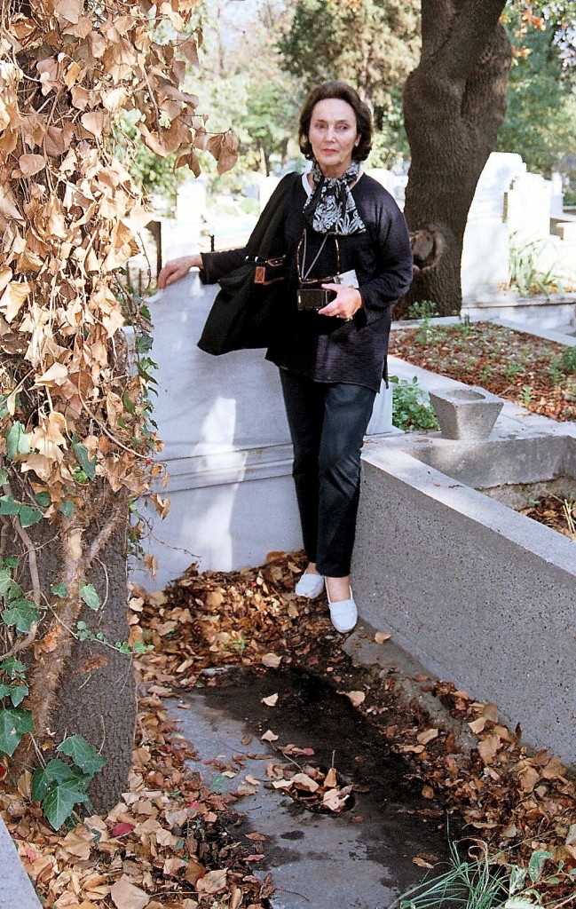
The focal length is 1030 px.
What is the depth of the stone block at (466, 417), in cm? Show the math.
Edge pixels: (431, 404), (503, 404)
True size: about 29.5 cm
Size in pixels = 503 - 431 = 72 px
Distance = focal length * true size / size in pixels = 1030 * 29.5 / 72 = 422.0 cm
